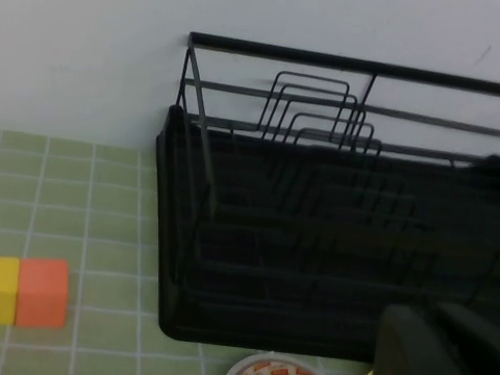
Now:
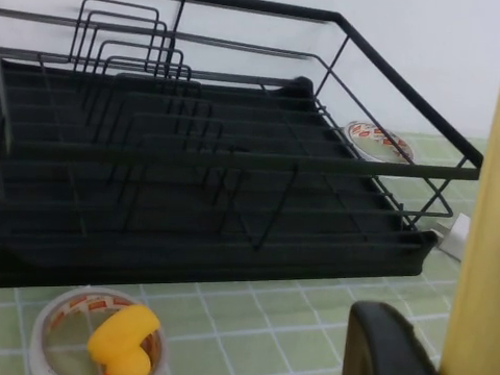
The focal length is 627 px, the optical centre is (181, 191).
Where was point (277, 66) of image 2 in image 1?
[470, 142]
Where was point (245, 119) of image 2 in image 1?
[433, 196]
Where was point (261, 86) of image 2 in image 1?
[451, 163]
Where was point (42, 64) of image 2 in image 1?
[232, 131]
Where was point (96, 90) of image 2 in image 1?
[285, 159]
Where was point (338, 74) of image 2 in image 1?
out of view
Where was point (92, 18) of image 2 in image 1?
[285, 90]
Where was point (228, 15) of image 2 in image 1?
[422, 90]
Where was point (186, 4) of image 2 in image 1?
[378, 78]
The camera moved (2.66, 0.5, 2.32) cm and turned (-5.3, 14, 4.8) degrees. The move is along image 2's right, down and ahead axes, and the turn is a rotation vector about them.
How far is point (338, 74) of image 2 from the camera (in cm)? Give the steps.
Same point in image 1: out of view, so can't triangulate
Estimated depth: about 82.3 cm
